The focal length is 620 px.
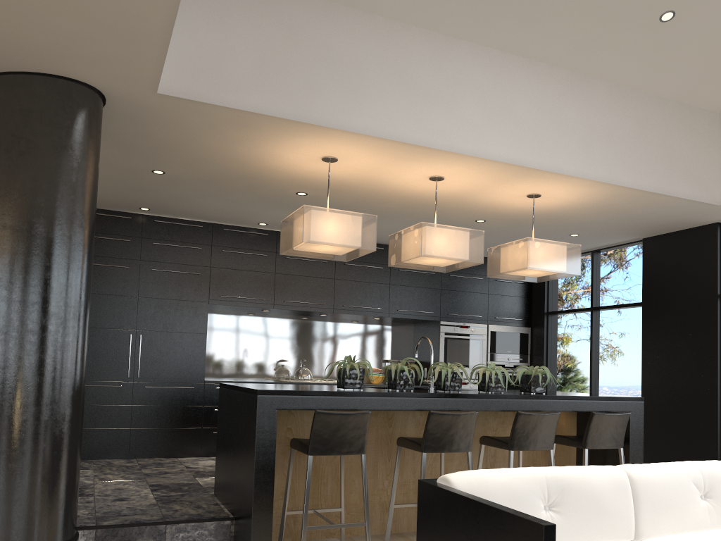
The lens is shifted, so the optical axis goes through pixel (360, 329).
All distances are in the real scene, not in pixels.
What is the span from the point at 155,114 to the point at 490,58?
7.79 ft

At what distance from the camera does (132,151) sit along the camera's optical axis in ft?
14.9

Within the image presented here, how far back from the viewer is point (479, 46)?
4.44 m

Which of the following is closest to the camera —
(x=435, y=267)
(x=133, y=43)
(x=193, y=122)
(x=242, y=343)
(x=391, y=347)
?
(x=133, y=43)

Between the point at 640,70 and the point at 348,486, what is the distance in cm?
389

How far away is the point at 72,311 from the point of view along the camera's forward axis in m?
3.39

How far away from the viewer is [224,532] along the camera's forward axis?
13.1 ft

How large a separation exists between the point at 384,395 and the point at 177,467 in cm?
281

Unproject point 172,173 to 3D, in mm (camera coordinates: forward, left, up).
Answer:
(5037, 1526, 1267)

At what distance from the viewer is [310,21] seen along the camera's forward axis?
393cm

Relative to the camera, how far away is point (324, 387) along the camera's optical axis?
4.45m

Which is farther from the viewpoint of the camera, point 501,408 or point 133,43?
point 501,408

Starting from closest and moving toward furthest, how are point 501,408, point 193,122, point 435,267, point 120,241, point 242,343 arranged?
point 193,122, point 501,408, point 435,267, point 120,241, point 242,343

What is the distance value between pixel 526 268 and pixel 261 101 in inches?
94.0

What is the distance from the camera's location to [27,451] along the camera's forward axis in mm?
3235

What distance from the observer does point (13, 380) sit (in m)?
3.24

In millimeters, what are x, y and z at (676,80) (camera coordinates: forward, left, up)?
(4985, -2538, 2000)

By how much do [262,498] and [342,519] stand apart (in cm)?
78

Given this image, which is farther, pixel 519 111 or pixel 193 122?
pixel 519 111

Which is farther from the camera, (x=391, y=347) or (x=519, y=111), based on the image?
(x=391, y=347)

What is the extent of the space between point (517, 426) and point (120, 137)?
3378 millimetres

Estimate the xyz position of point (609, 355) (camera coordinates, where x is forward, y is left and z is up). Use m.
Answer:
(7.23, -2.89, -0.29)

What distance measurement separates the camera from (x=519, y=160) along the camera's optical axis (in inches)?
179
